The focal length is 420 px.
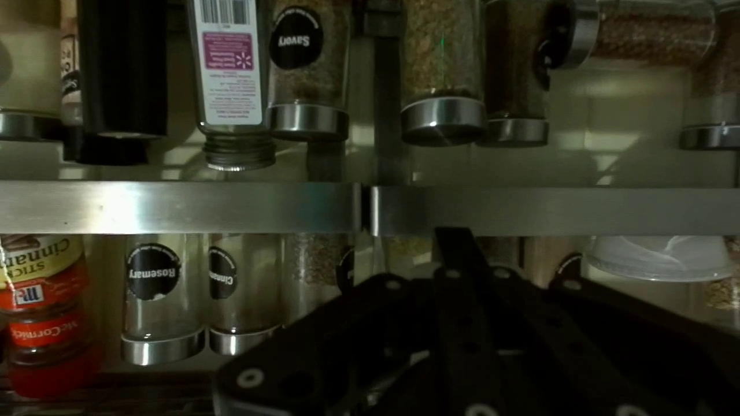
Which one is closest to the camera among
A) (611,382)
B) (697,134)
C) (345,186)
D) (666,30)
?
(611,382)

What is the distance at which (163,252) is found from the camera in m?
0.230

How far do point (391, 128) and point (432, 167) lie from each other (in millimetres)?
38

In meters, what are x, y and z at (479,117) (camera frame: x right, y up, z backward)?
(0.051, 0.045, -0.204)

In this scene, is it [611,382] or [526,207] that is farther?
[526,207]

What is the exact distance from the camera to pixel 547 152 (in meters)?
0.296

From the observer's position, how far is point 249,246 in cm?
24.4

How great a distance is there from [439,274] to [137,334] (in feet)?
0.612

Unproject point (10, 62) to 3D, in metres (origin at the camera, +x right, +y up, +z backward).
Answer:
(-0.199, 0.081, -0.234)

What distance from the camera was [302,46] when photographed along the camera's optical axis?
0.683 ft

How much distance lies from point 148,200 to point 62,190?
3.8 centimetres

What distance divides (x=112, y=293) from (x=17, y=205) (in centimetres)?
10.1

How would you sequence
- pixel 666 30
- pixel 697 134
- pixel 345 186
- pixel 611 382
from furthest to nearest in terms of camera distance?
1. pixel 697 134
2. pixel 666 30
3. pixel 345 186
4. pixel 611 382

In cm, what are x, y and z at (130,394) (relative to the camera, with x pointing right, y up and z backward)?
(-15.3, -11.7, -26.9)

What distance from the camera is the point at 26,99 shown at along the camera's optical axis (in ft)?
0.773

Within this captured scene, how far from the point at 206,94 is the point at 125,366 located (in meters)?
0.191

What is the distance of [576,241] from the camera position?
25.2 centimetres

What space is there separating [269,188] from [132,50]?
9.8cm

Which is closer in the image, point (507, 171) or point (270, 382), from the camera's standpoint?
point (270, 382)

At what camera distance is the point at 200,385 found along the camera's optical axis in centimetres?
28.0

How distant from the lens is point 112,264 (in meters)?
0.274

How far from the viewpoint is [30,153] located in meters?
0.271

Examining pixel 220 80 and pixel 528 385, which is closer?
pixel 528 385
